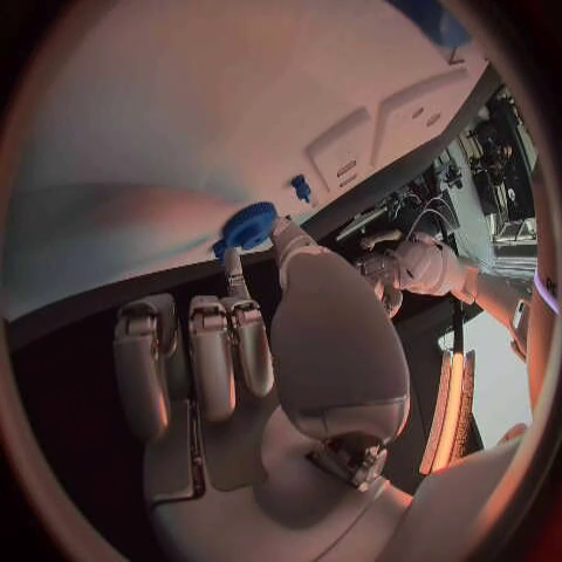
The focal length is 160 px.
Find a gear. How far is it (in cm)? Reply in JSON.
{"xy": [247, 226], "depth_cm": 14.8}
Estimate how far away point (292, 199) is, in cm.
17.3
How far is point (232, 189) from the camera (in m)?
0.10
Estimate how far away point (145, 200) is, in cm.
6.5
